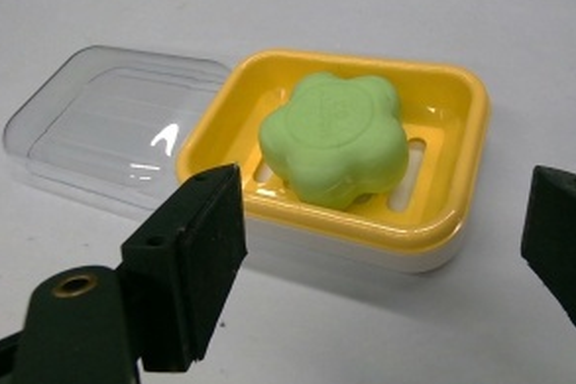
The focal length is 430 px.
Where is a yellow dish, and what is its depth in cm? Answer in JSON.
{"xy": [407, 231], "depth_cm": 15.5}
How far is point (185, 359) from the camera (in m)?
0.069
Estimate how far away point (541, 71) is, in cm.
23.3
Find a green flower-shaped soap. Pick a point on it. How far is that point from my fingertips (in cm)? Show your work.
Where the fingertips would meet: pixel (381, 202), depth ≈ 11.2 cm
Green flower-shaped soap: pixel (331, 138), depth ≈ 17.2 cm
Ahead = object depth − fingertip depth = 17.2 − 11.2 = 6.0 cm
Right of the fingertips ≈ -1.5 cm
Down from the fingertips ≈ -2.2 cm
Straight-line distance = √(ahead² + right² + down²) = √(6.0² + (-1.5)² + (-2.2)²) = 6.6 cm
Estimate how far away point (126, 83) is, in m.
0.293
